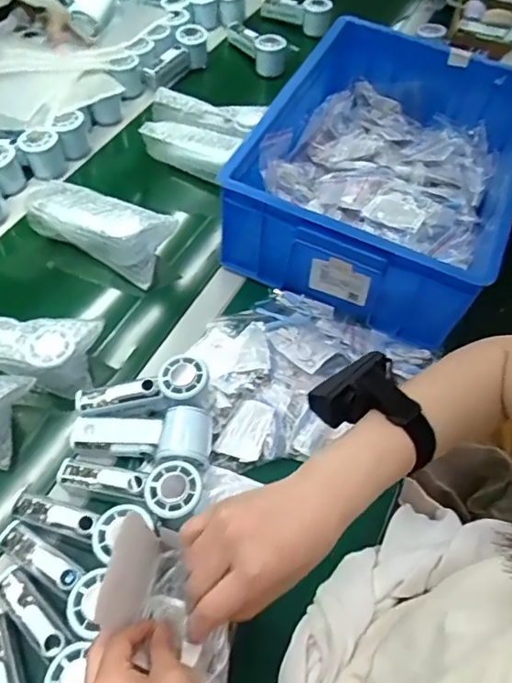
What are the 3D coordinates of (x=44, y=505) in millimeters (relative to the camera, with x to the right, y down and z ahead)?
(-215, 167, 565)

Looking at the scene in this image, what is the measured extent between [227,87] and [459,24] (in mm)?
466

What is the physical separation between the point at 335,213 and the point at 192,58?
19.05 inches

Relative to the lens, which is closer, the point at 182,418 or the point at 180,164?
the point at 182,418

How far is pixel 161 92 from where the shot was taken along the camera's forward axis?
85.1 centimetres

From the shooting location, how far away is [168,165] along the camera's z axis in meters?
0.904

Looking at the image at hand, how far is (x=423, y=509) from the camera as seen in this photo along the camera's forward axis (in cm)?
65.8

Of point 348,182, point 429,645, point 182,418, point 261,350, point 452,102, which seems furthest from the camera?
point 452,102

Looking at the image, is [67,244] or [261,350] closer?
[261,350]

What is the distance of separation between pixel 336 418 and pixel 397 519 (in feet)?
0.767

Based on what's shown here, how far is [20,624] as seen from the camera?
1.666 ft

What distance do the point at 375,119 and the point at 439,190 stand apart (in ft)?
0.614

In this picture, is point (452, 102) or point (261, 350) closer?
point (261, 350)

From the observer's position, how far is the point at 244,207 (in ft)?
2.193

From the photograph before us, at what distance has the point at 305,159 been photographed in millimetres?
823

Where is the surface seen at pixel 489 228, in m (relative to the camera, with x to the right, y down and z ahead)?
(0.322, -0.156, 0.752)

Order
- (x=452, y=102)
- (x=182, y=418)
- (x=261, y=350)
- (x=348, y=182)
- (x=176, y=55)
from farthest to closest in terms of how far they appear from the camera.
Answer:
(x=176, y=55)
(x=452, y=102)
(x=348, y=182)
(x=261, y=350)
(x=182, y=418)

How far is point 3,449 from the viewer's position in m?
0.613

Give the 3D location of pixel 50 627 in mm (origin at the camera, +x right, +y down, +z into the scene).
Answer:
(-184, 256, 501)

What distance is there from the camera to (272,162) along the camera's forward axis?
73.0 cm

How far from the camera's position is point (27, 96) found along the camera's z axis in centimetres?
87.1

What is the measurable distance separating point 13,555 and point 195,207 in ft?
2.071

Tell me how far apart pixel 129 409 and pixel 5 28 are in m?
0.868
